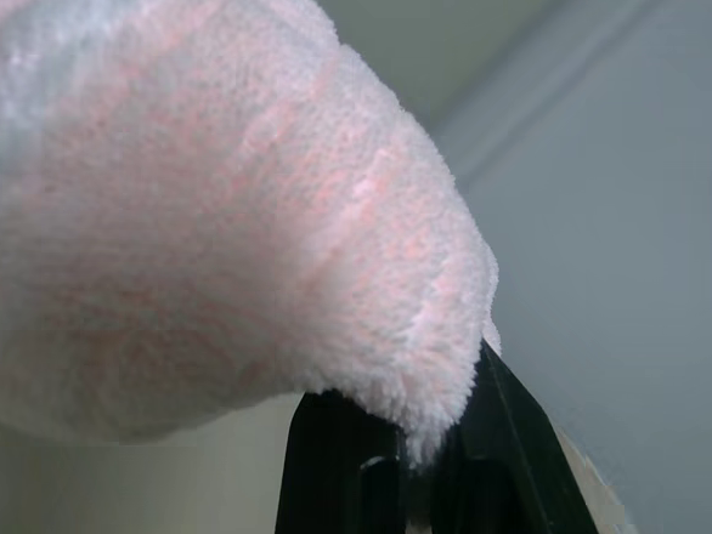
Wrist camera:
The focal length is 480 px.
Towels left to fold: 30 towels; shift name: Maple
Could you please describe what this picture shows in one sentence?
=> A fuzzy, pale pink and white cloth is pinched between the black jaws of a gripper, with plain grey and beige surfaces behind it.
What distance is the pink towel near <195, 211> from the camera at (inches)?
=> 2.3 inches
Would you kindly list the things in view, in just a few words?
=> Fuzzy pinkish cloth, black gripper jaws, plain background surfaces
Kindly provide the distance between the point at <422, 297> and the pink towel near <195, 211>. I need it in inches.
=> 1.2 inches
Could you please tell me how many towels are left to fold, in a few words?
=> 30 towels
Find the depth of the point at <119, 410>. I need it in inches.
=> 2.4 inches
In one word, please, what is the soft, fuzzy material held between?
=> Jaws
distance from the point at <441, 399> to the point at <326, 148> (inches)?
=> 1.4 inches
